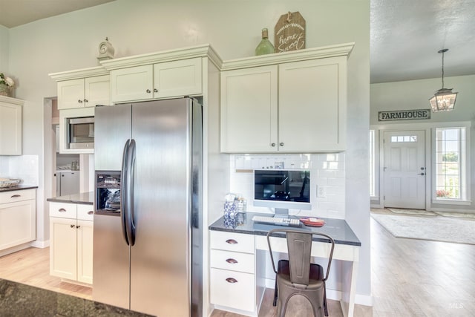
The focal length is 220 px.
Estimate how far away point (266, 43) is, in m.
2.18
